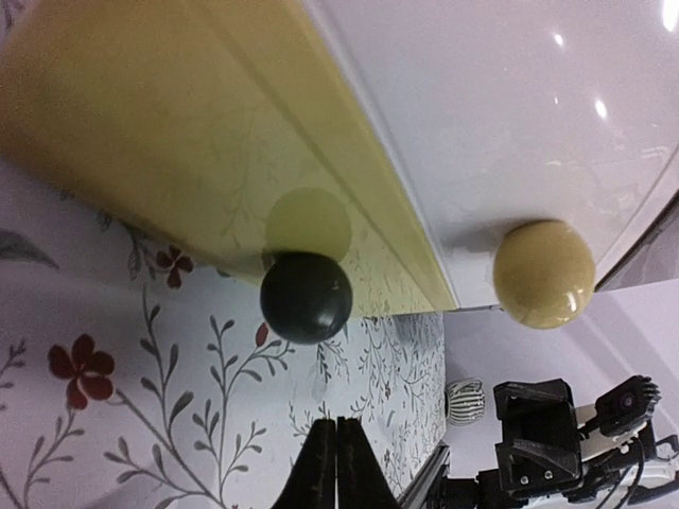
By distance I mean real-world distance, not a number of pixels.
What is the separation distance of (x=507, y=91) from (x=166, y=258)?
102mm

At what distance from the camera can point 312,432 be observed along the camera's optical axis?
0.083 metres

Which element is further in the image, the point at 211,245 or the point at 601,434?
the point at 601,434

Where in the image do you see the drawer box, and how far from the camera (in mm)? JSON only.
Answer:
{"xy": [159, 127], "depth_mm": 52}

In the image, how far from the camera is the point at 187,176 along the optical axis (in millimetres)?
66

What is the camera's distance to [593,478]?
26.5 centimetres

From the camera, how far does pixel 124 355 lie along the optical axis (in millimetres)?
85

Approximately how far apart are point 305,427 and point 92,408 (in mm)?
117

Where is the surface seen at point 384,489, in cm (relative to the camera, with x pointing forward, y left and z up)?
(6.0, -0.9, -4.7)

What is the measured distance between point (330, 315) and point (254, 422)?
0.224 ft

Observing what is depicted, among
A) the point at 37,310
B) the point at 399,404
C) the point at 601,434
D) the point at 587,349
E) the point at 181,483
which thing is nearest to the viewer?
the point at 37,310

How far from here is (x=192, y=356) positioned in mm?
109

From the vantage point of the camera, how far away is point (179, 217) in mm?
82

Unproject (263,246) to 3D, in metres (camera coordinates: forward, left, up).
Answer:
(0.100, 0.020, 0.001)

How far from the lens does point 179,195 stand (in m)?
0.072

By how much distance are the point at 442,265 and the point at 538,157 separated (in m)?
0.060

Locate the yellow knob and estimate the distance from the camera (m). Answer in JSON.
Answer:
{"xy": [543, 273], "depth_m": 0.078}

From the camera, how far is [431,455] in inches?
19.87

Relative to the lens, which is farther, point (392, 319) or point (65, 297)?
point (392, 319)
